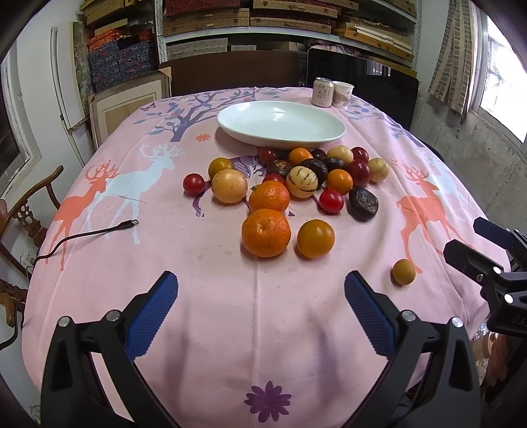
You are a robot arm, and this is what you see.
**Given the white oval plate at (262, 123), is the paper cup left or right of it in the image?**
right

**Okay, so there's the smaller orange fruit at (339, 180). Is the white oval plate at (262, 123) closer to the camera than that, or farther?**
farther

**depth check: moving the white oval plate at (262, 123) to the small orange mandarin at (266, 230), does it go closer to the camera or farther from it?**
closer

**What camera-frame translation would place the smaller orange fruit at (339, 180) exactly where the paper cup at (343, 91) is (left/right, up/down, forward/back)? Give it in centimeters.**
right: 15.2, then up: 34.2, then forward: 25.2

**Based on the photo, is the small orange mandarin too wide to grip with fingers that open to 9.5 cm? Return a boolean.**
False

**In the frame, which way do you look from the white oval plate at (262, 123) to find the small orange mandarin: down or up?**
down

